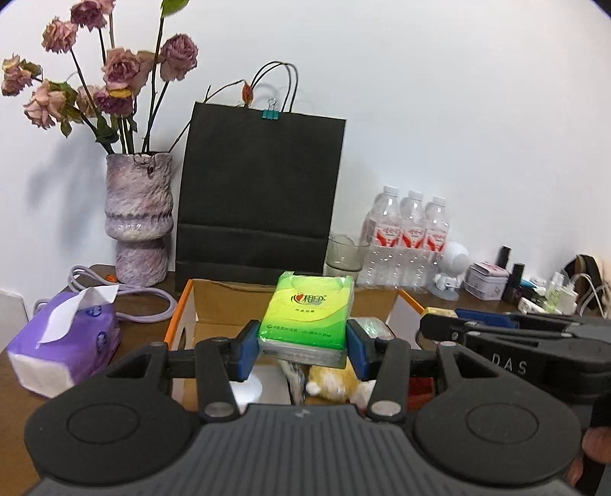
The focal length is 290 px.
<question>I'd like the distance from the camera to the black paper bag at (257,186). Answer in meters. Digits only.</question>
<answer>0.440</answer>
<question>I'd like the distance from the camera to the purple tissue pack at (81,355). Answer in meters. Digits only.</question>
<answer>0.203</answer>
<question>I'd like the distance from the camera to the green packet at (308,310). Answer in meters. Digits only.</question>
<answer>0.153</answer>
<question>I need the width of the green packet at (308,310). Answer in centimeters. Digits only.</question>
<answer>4.5</answer>
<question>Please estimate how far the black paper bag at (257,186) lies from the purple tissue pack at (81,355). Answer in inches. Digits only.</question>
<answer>13.6</answer>
